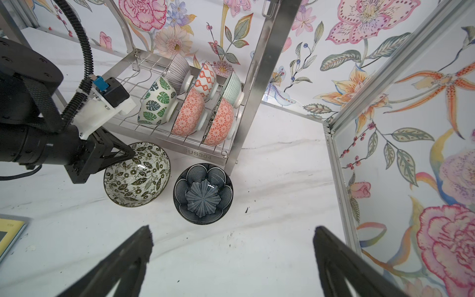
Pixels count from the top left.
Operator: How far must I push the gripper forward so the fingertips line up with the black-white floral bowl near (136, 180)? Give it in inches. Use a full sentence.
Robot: Looking down the gripper's axis, the fingertips are behind the black-white floral bowl near (136, 180) by 8.3 inches.
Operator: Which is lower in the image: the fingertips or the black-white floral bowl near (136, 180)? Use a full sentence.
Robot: In the image, the fingertips appear lower than the black-white floral bowl near (136, 180).
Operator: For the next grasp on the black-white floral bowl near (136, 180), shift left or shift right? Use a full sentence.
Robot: With respect to the fingers, the black-white floral bowl near (136, 180) is located on the left.
